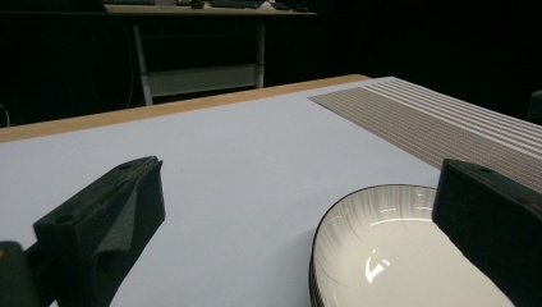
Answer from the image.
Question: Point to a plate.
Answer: (384, 250)

